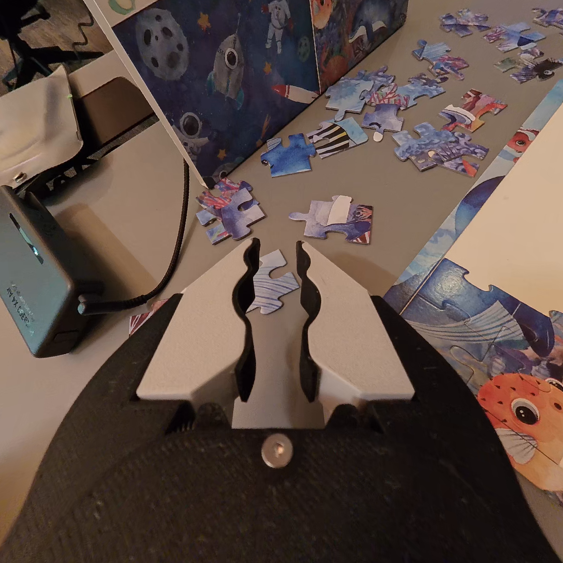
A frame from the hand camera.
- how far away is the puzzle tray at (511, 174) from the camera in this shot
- 19.4 cm
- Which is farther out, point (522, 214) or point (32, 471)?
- point (522, 214)
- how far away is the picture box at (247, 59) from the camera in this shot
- 18.5 cm
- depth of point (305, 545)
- 4.1 cm
